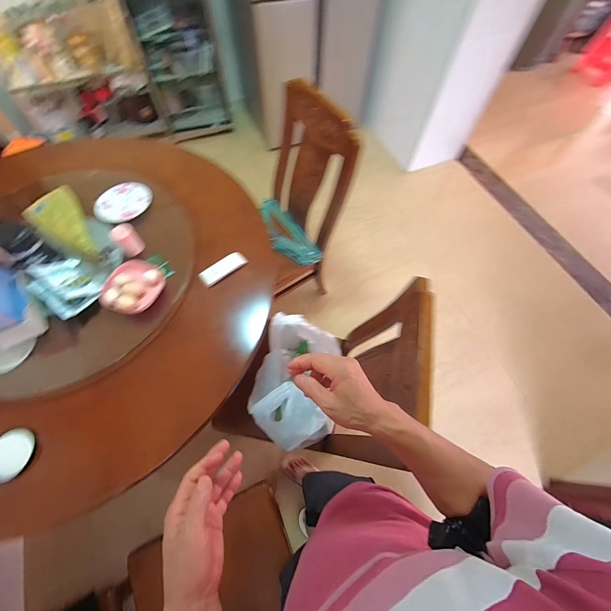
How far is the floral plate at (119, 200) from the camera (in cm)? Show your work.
Opposite edges: (96, 217), (150, 188)
Real size ≈ 19.8 cm
Size in pixels = sqrt((150 - 96)^2 + (217 - 188)^2) = 61 px
Focal length ≈ 290 px
Distance = focal length * real size / size in pixels = 290 * 19.8 / 61 = 94.1 cm
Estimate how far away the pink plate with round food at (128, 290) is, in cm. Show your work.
Opposite edges: (146, 261), (119, 313)
Real size ≈ 16.1 cm
Size in pixels = sqrt((146 - 119)^2 + (313 - 261)^2) = 59 px
Distance = focal length * real size / size in pixels = 290 * 16.1 / 59 = 79.1 cm
